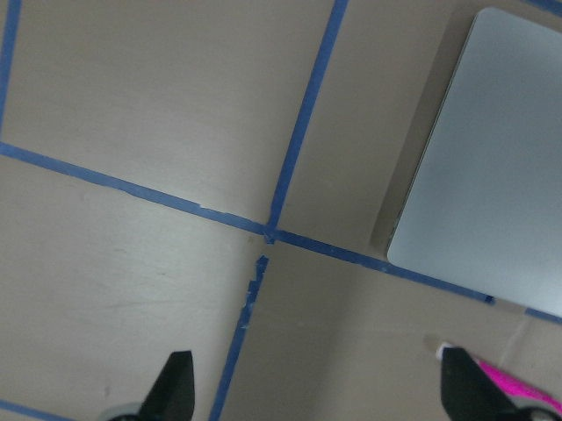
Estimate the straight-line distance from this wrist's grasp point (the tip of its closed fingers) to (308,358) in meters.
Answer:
0.226

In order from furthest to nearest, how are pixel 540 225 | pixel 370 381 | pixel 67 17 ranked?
pixel 370 381
pixel 540 225
pixel 67 17

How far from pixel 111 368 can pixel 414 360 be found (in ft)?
0.914

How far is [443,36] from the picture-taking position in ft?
1.043

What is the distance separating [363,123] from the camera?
331mm

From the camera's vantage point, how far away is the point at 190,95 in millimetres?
327

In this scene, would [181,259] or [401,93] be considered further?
[181,259]

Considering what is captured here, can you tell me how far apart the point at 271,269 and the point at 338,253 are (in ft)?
0.196

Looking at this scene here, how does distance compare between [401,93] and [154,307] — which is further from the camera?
[154,307]

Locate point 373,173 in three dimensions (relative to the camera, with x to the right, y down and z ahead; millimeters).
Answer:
(75, -32, 339)

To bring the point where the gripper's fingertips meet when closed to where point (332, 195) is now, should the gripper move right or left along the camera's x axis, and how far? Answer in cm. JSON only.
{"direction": "right", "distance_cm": 2.9}

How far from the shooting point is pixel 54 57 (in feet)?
1.054

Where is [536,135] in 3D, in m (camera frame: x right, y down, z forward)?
(0.202, -0.061, 0.325)

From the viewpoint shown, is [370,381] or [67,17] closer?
[67,17]

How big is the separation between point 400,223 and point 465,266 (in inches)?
2.68

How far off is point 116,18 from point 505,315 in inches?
16.17

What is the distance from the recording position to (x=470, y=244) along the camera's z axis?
34.2cm

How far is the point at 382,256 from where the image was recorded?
353 millimetres

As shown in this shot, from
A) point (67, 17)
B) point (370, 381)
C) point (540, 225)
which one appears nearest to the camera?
point (67, 17)

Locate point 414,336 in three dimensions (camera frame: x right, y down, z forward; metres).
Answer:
(0.118, 0.112, 0.367)

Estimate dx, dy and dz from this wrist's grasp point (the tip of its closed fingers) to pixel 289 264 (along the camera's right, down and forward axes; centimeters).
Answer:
(-0.7, -1.2, 19.4)

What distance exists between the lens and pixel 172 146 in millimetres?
335

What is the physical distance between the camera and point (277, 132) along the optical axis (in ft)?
1.090

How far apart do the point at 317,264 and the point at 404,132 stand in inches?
5.22

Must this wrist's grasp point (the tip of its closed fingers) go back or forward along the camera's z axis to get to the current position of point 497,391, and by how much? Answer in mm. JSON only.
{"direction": "back", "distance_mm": 47}

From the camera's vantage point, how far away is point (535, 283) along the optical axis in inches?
13.75

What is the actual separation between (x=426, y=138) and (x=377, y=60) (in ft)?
0.242
